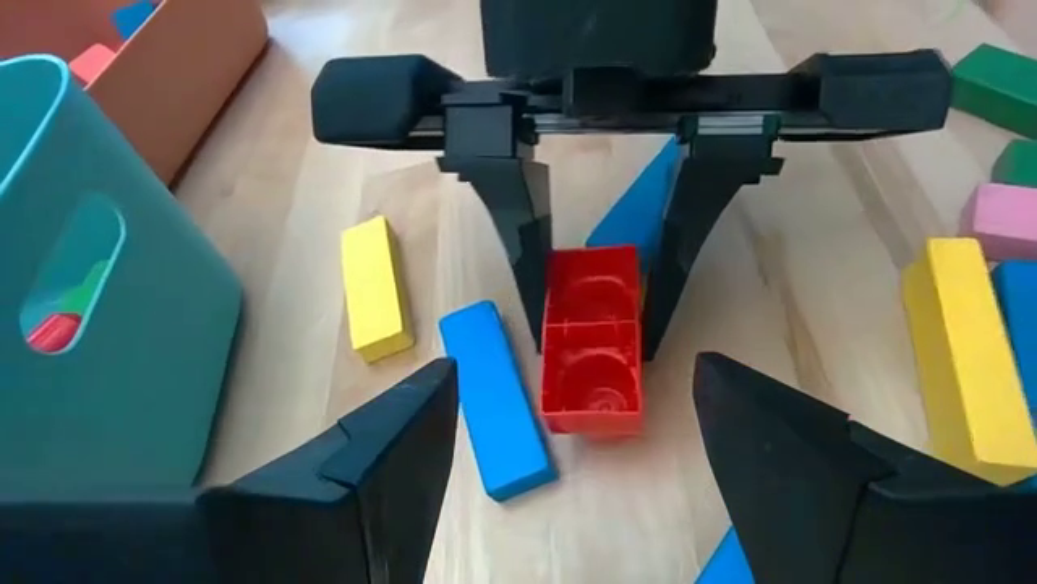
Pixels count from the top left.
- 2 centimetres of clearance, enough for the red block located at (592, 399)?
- no
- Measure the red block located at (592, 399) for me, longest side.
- 6 centimetres
